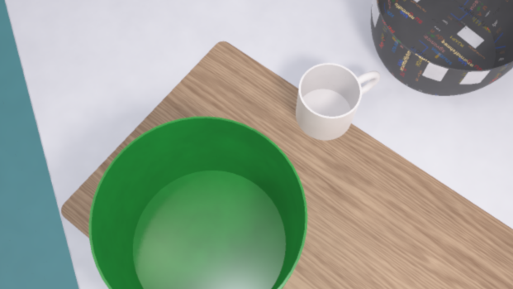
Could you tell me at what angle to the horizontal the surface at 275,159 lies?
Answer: approximately 87 deg
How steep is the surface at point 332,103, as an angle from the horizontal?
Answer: approximately 0 deg
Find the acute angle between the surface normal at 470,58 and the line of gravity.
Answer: approximately 0 deg
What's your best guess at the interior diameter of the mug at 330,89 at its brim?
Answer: approximately 74 mm
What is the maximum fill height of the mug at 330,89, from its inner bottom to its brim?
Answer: approximately 62 mm
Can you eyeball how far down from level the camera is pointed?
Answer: approximately 67 deg
